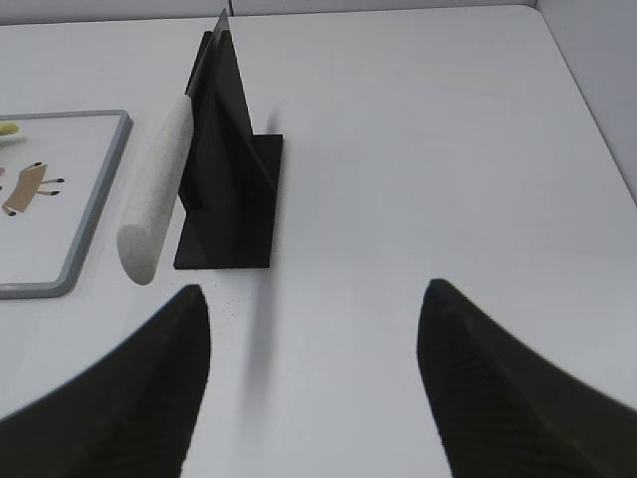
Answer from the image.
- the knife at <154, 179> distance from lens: 257 mm
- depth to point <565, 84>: 514 mm
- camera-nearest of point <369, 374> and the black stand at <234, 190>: point <369, 374>
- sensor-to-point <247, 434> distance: 318 mm
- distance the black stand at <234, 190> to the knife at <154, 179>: 148 mm
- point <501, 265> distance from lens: 384 mm
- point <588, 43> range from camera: 497 mm
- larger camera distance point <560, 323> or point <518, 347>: point <560, 323>
